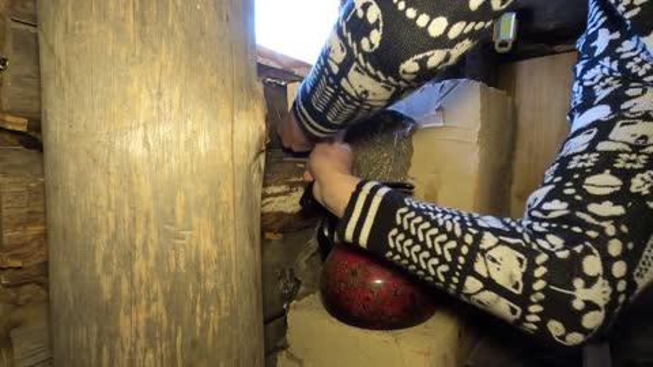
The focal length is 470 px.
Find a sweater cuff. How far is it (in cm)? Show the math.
Location: (363, 214)
Endpoints: (353, 243), (376, 182)
Apparent size = √((376 - 353)² + (243 - 182)²) = 65 px
True size ≈ 8.9 cm
Distance = focal length × true size / apparent size = 470 × 8.9 / 65 = 64.4 cm
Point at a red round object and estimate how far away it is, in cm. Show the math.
Location: (372, 291)
Endpoints: (323, 271), (430, 316)
Apparent size = √((430 - 323)² + (316 - 271)²) = 116 px
True size ≈ 19.6 cm
Distance = focal length × true size / apparent size = 470 × 19.6 / 116 = 79.4 cm
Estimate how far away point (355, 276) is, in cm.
78.6
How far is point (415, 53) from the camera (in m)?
0.549
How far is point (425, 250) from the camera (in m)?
0.594
